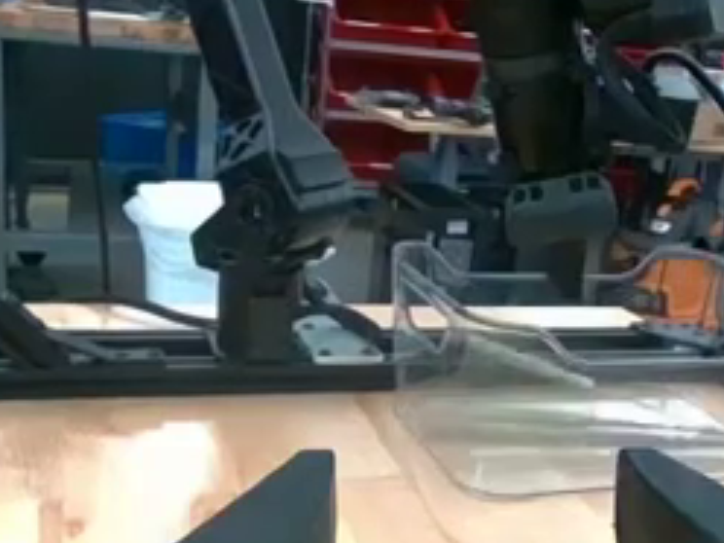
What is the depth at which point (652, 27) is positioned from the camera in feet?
1.539

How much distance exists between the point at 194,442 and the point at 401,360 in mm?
153

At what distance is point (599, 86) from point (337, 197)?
0.185 metres

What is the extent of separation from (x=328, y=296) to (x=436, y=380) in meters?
0.144

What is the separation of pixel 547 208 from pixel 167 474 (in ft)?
0.816

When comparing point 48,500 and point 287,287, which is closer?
point 48,500

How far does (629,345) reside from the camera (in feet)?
2.506

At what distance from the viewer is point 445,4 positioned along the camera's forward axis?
4.533m

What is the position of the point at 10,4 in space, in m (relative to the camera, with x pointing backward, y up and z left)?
(-2.468, 0.681, 0.900)

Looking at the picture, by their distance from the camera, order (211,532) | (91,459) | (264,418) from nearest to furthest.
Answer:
1. (211,532)
2. (91,459)
3. (264,418)

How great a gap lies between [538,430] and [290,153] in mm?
234

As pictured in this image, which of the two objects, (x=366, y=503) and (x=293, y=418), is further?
(x=293, y=418)

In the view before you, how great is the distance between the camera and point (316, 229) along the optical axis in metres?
0.615

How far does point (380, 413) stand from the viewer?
616 mm

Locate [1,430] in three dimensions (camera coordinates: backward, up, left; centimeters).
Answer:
(-54.4, -9.2, 20.8)

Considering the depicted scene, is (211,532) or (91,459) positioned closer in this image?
(211,532)

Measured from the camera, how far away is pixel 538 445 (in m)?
0.577

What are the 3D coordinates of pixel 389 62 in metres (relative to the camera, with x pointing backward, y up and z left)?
(-4.528, 0.982, -0.134)

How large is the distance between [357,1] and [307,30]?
11.05 inches

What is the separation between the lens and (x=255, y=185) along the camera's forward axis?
601 millimetres

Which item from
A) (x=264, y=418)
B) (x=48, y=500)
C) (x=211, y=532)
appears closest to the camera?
(x=211, y=532)

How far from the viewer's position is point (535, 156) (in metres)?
0.524

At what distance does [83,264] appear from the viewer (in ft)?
9.989
